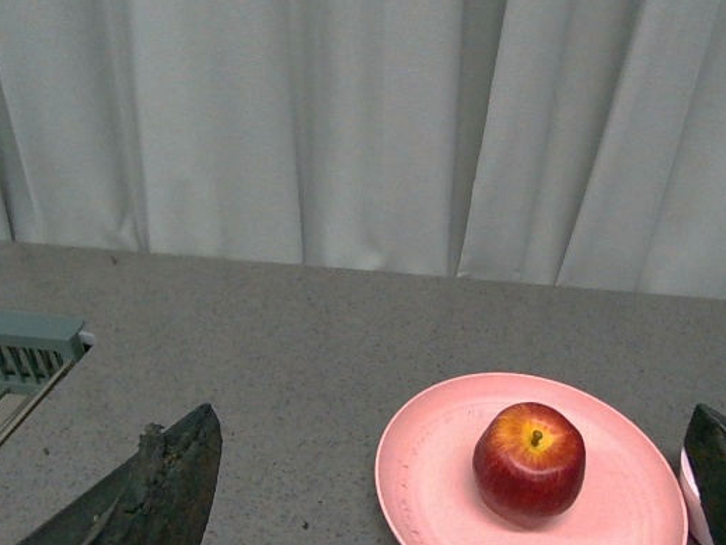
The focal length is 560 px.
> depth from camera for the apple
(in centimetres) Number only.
37.4
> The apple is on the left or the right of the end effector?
right
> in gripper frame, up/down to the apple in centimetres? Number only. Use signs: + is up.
-20.2
